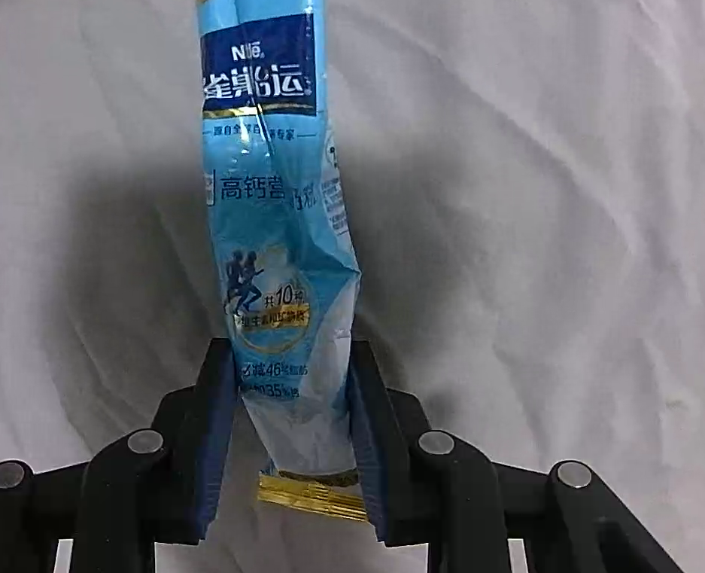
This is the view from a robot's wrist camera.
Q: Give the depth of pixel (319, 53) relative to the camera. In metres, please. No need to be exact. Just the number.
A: 0.08
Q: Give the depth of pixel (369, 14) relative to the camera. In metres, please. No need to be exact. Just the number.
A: 0.09
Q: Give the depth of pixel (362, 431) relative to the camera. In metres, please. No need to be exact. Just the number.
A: 0.09
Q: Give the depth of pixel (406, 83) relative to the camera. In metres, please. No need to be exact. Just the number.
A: 0.10
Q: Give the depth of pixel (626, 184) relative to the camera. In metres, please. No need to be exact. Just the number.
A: 0.10
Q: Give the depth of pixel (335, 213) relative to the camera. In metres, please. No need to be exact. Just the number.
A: 0.09
